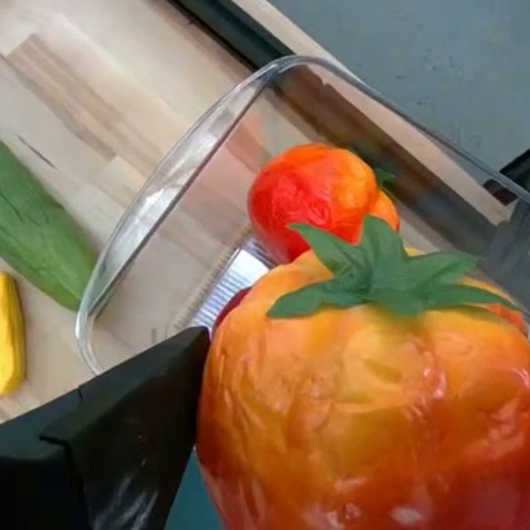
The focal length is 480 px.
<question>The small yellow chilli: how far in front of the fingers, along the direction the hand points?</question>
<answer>13.2 cm</answer>
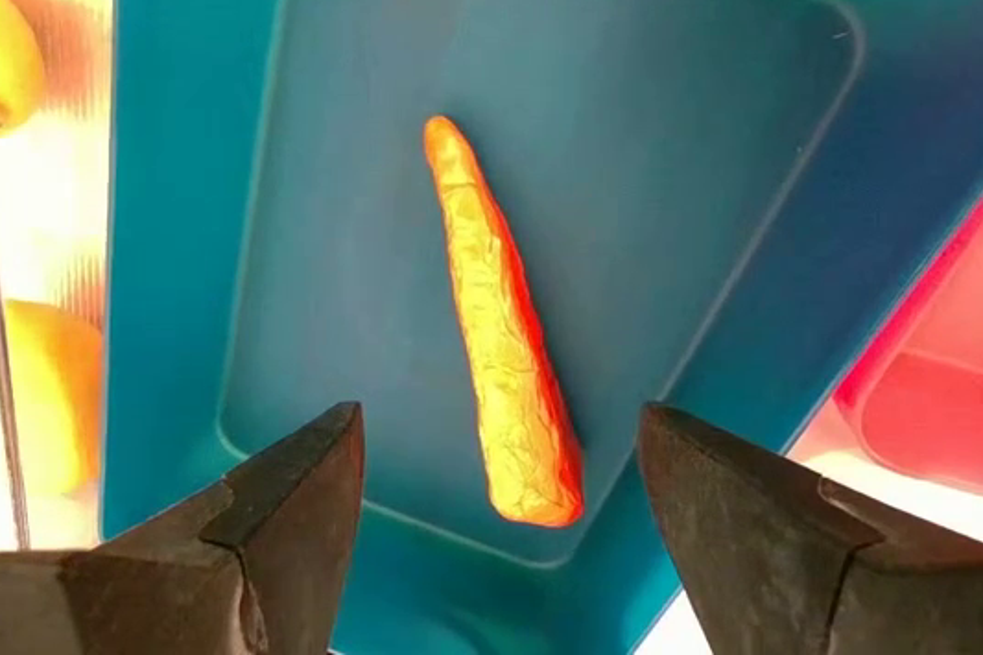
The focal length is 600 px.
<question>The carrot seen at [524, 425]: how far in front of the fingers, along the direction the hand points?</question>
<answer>8.3 cm</answer>
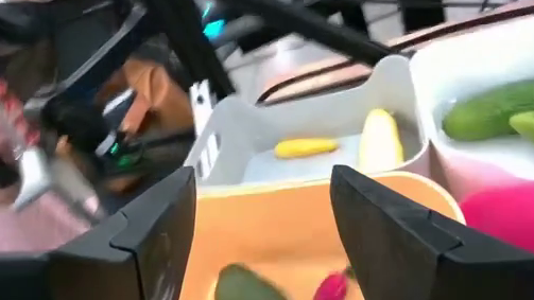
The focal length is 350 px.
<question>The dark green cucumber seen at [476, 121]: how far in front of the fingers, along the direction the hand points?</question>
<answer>15.9 cm</answer>
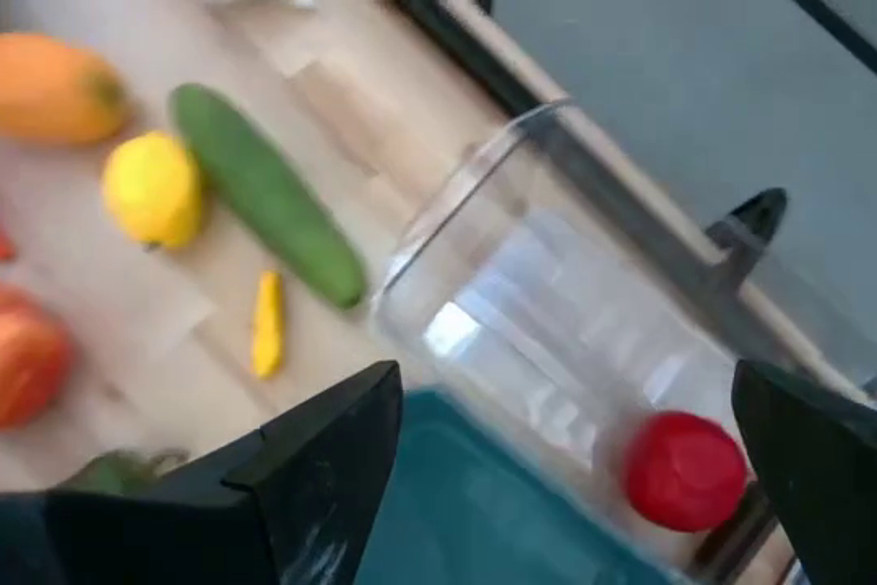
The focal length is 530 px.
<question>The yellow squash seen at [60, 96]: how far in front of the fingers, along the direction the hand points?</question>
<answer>21.5 cm</answer>
